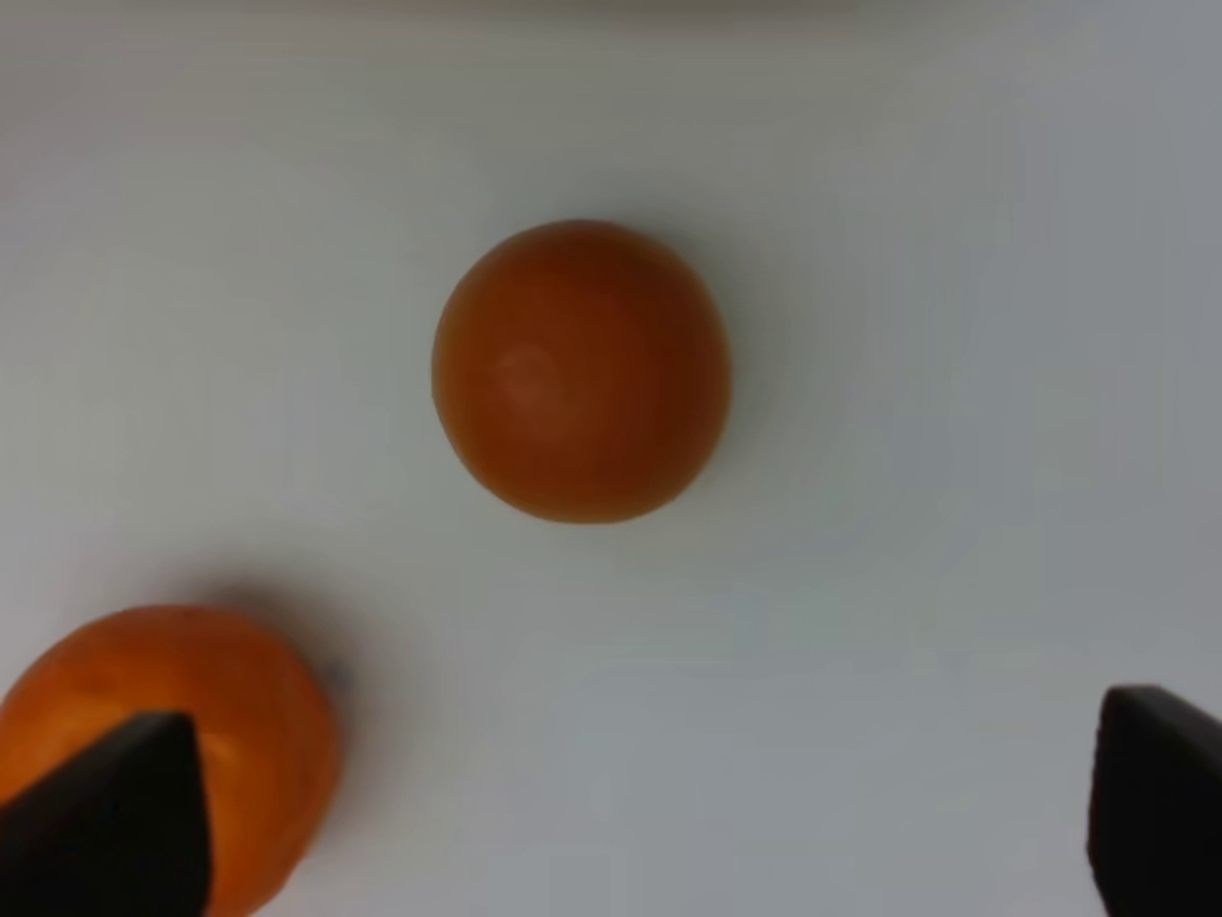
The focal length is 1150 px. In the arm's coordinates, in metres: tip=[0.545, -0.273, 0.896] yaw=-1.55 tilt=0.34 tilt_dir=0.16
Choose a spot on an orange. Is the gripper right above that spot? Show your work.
Orange: at (583, 358)
Spot straight below the gripper: (659, 551)
Gap right in the picture ~ -0.014 m
Gap up in the picture ~ 0.045 m
Picture right, in the arm's axes = (cos(yaw), sin(yaw)) = (cos(-1.55), sin(-1.55)) = (0.021, -1.000)
Picture up, in the arm's axes = (-sin(yaw), cos(yaw)) = (1.000, 0.021)
Move = gap right * picture right + gap up * picture up = -0.014 * (0.021, -1.000) + 0.045 * (1.000, 0.021) = (0.045, 0.015) m
Target = tip + move = (0.545, -0.273) + (0.045, 0.015) = (0.590, -0.258) m
Length of the move = sqrt(0.045**2 + 0.015**2) = 0.047 m
Lined up (within 0.02 m)? 0.047 >= 0.02, so no
